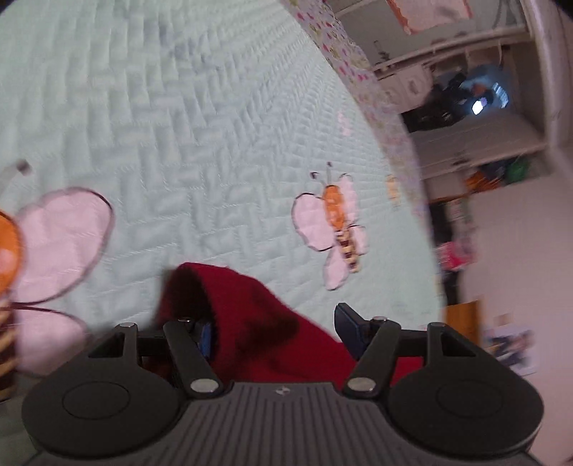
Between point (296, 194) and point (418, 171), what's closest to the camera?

point (296, 194)

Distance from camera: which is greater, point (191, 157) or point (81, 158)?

point (191, 157)

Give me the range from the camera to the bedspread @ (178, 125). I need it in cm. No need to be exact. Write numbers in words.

fifteen centimetres

